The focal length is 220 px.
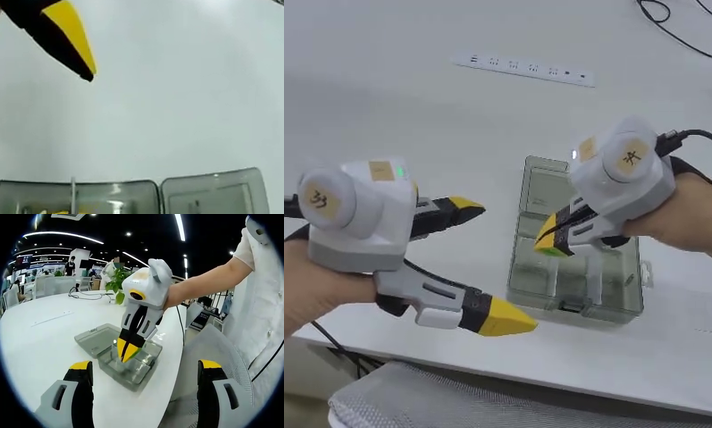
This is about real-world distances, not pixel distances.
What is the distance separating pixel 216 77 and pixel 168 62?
0.249 feet

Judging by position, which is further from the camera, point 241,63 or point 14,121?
point 241,63

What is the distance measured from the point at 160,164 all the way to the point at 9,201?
0.14 metres

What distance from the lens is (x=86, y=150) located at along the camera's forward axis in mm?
197

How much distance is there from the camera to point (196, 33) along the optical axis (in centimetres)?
36.7

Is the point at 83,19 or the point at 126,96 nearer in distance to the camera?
the point at 126,96

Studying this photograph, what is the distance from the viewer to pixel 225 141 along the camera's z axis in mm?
241

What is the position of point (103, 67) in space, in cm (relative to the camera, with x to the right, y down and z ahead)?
(-4.7, -5.0, 26.7)

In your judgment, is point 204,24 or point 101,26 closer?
point 101,26

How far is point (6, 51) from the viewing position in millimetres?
253

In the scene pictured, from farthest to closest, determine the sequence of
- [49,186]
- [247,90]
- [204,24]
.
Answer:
[204,24] > [247,90] > [49,186]

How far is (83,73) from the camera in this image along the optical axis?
11.7cm

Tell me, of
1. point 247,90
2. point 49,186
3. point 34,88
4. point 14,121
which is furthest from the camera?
point 247,90

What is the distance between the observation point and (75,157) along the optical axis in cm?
19.0

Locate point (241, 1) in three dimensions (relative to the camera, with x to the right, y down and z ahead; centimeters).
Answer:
(33.4, -31.3, 57.7)

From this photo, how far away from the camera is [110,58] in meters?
0.28

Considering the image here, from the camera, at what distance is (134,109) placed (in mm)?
238

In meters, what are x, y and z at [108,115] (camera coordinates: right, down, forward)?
(-0.035, 0.009, 0.226)

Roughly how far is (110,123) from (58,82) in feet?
0.26

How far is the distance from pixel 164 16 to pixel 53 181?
336 millimetres

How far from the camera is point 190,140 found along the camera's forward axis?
0.23 meters

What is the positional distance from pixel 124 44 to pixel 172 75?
0.268 feet

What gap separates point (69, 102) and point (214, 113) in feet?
0.56
